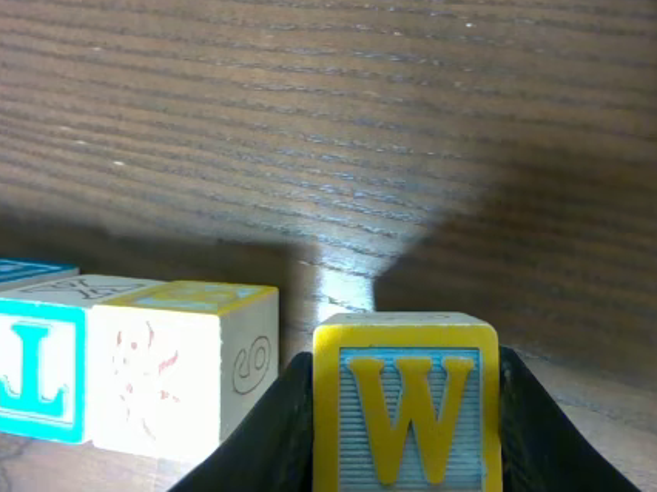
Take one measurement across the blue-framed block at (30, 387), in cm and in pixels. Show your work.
Actual size ≈ 2.9 cm
Edges: (30, 303), (30, 435)
Apparent size = 435 - 303 = 132 px
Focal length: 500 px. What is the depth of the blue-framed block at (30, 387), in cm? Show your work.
Distance from the camera = focal length * actual size / apparent size = 500 * 2.9 / 132 = 11.0 cm
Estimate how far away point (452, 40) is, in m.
0.116
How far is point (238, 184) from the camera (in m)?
0.128
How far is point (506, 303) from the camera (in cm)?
11.6
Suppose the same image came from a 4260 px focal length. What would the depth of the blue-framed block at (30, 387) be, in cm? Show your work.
Distance from the camera = focal length * actual size / apparent size = 4260 * 2.9 / 132 = 93.6 cm
